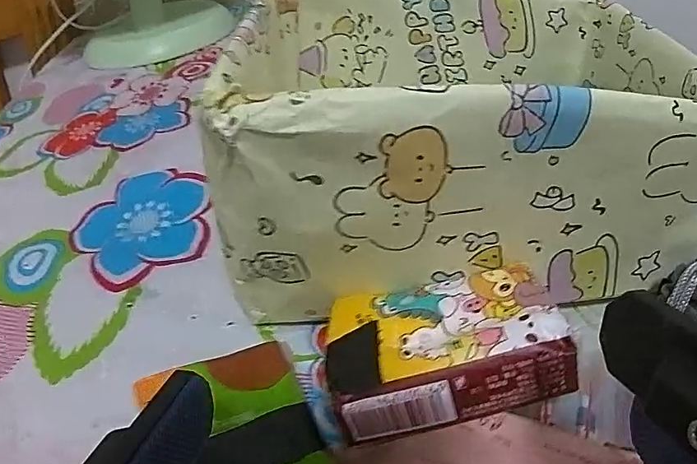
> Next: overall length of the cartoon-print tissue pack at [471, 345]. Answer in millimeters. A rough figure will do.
70 mm
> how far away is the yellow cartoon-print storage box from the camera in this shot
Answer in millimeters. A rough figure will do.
135 mm
